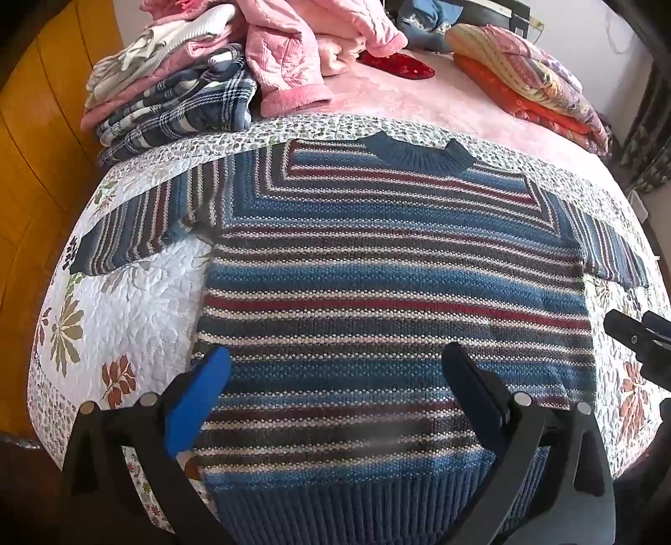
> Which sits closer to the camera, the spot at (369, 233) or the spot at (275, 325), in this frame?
The spot at (275, 325) is nearer.
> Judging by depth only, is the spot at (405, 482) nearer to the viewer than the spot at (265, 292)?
Yep.
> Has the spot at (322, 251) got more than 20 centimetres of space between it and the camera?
Yep.
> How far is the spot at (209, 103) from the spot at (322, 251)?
I get 37.3 centimetres.
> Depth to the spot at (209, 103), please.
35.4 centimetres.
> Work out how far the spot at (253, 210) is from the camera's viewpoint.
Roughly 30.1 centimetres.
